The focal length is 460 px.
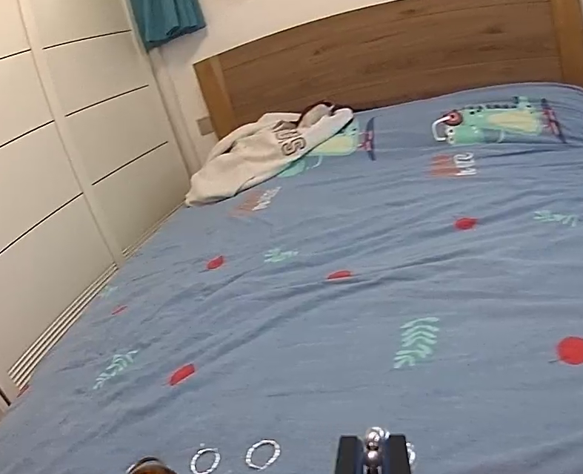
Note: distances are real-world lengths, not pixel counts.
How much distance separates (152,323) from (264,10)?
4.734 feet

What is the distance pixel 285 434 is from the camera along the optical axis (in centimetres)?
48.1

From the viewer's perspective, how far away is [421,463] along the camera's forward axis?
384 millimetres

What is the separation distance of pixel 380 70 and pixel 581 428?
1560mm

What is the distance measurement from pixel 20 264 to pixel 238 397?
108.1 cm

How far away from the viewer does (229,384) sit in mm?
603

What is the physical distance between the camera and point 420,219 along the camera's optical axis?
87.3 cm

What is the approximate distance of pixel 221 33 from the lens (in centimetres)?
186.6

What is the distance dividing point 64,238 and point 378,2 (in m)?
1.419

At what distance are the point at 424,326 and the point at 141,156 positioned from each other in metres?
1.648

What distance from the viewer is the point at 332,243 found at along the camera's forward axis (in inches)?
35.46

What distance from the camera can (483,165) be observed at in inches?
41.52

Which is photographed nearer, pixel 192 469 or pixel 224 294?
pixel 192 469

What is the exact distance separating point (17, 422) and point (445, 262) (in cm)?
86.2

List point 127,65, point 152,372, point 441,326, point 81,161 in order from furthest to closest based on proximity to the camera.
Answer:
point 127,65 → point 81,161 → point 152,372 → point 441,326

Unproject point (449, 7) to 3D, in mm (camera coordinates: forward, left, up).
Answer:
(1467, -529, 880)

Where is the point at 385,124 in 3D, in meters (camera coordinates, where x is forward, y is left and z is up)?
(1.412, -0.287, 0.368)

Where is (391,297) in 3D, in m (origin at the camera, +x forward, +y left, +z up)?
(0.664, -0.149, -0.090)

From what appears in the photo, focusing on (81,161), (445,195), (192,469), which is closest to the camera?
(192,469)

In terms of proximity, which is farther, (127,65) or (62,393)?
(127,65)

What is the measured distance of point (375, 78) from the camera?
1.681 meters

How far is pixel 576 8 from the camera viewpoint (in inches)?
50.06

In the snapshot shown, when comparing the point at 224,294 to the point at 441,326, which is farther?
the point at 224,294
